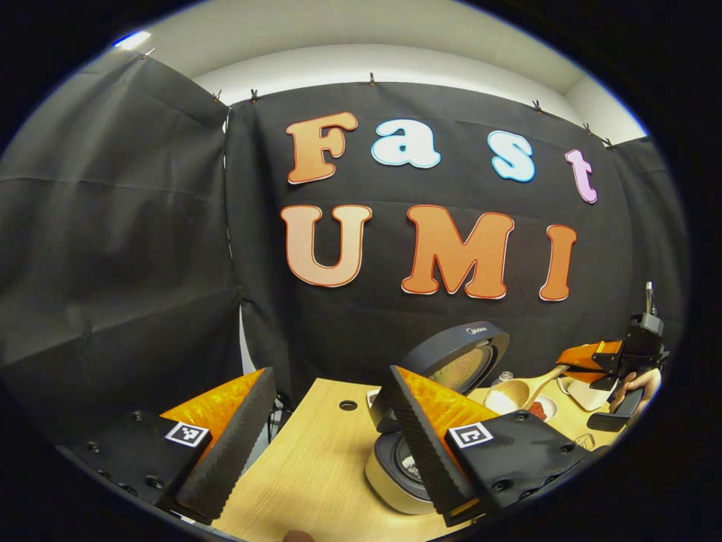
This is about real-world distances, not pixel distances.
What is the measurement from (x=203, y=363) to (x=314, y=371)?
49.0 centimetres

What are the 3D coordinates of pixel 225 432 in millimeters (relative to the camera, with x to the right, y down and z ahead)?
(-52, 75, 64)

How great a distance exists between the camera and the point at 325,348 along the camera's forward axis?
0.882m

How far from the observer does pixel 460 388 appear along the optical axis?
0.372 meters

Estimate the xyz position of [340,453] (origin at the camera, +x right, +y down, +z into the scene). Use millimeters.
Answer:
(-29, 493, 414)

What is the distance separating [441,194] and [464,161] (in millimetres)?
175

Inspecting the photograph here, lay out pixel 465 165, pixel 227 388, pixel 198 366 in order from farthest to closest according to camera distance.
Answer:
pixel 465 165, pixel 198 366, pixel 227 388

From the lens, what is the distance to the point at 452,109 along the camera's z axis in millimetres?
670

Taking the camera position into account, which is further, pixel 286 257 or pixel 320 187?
pixel 286 257

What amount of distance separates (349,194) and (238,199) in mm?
447

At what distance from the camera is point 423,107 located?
2.247ft

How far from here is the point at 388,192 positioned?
736mm

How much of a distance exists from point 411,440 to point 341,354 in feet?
2.720

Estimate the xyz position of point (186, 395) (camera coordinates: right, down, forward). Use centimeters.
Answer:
(-52.8, 44.7, 50.2)

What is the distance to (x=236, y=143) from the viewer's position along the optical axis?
31.06 inches

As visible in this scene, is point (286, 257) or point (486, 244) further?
point (286, 257)

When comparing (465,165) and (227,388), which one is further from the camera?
(465,165)

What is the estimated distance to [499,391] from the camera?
0.491 metres

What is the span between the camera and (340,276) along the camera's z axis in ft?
2.662

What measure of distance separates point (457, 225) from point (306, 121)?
0.703 meters

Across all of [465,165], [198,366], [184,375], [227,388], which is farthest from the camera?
[465,165]

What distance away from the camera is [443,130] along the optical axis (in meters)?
0.686

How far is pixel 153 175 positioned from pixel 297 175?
1.636 feet
